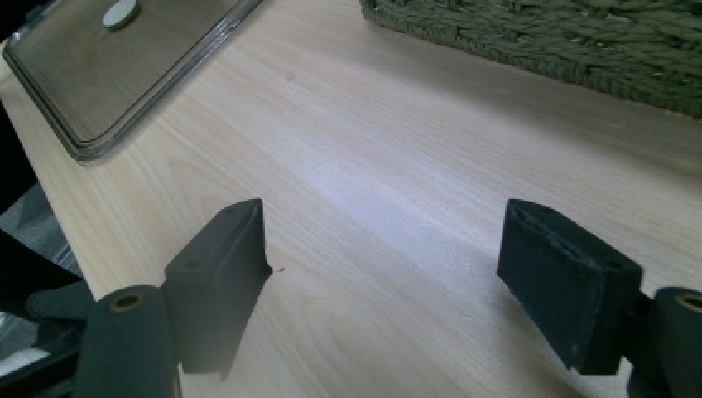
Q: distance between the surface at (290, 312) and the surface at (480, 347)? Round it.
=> About 0.07 m
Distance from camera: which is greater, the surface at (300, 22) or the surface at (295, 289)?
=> The surface at (300, 22)
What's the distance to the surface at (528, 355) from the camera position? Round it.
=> About 0.11 m
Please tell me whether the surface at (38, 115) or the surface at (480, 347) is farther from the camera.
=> The surface at (38, 115)
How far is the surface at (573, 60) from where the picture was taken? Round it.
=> About 0.13 m
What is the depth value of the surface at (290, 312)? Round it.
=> About 0.14 m
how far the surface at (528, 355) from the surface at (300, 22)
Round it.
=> About 0.21 m
